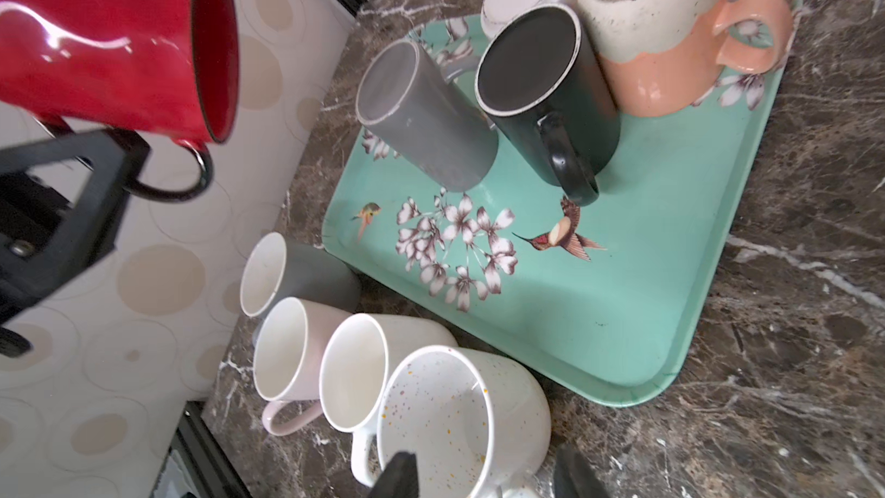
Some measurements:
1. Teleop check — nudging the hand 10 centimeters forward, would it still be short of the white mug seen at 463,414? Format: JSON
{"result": true}
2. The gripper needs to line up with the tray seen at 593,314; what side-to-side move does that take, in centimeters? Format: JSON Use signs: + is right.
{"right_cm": 8.1}
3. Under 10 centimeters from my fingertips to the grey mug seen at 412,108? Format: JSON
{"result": false}
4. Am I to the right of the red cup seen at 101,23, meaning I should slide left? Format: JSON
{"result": true}
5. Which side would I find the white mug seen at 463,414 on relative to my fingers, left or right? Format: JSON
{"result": "left"}
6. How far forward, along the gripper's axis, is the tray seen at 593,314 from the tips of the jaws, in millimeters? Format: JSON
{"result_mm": 162}
